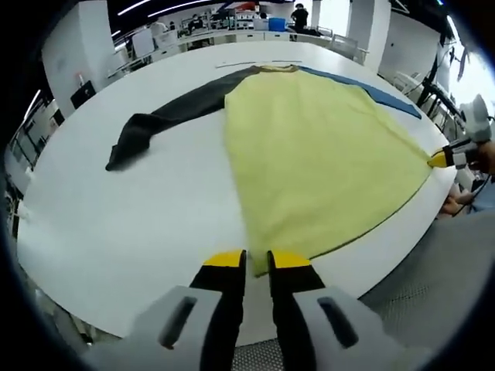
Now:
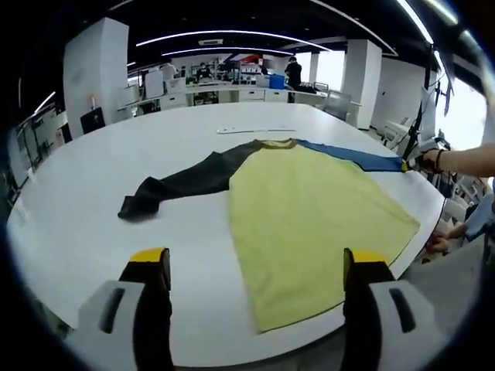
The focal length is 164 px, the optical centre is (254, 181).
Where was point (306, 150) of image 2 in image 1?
[309, 75]
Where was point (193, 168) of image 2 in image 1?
[187, 94]
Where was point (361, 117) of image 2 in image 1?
[368, 64]
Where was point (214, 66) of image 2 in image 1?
[207, 17]
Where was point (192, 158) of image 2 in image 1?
[186, 90]
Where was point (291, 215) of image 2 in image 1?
[301, 132]
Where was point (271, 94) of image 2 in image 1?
[272, 36]
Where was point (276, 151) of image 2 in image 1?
[276, 74]
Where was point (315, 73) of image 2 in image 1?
[317, 19]
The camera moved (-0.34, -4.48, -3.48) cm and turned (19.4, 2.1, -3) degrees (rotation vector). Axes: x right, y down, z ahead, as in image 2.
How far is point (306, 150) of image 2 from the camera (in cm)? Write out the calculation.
Same point in image 1: (309, 75)
Lens distortion: too large to triangulate
Depth by eye ≈ 44.1 cm
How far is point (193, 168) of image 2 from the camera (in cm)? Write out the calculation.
Same point in image 1: (187, 94)
Lens distortion: too large to triangulate
Depth by eye ≈ 33.2 cm
